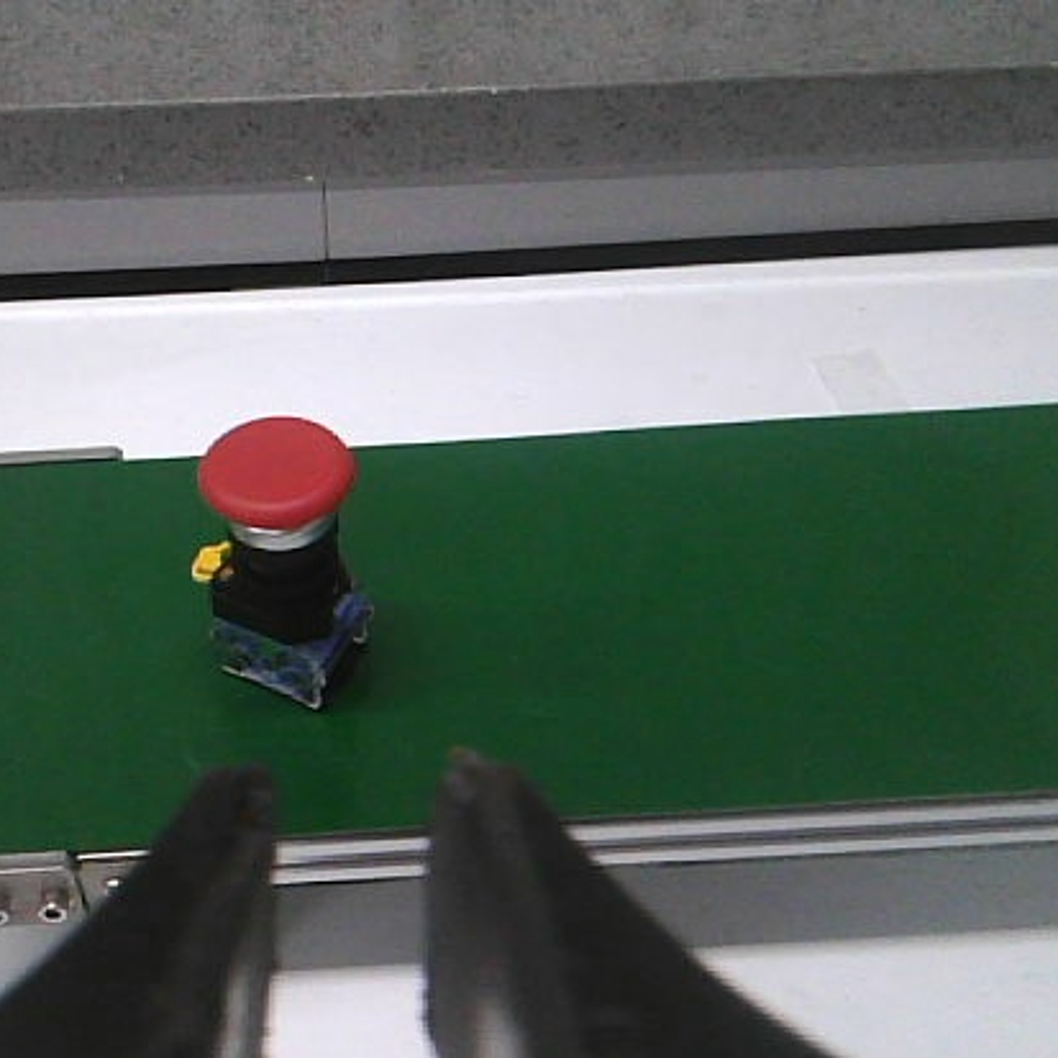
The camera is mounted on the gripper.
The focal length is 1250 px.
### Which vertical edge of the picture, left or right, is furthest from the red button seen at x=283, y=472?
right

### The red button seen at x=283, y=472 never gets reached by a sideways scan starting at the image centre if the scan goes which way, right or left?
right

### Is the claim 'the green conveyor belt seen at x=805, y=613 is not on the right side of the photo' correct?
no

